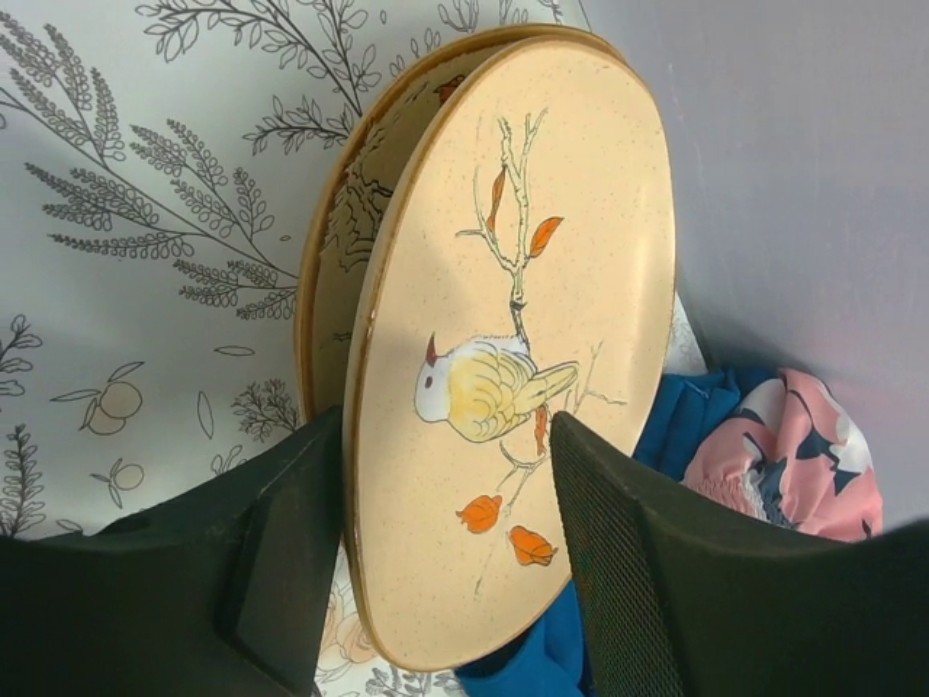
required lateral move for the tan bird plate at (x=508, y=291):
Right
the tan bird plate at (x=508, y=291) forward distance from tips along the gripper's pointing direction:
5 cm
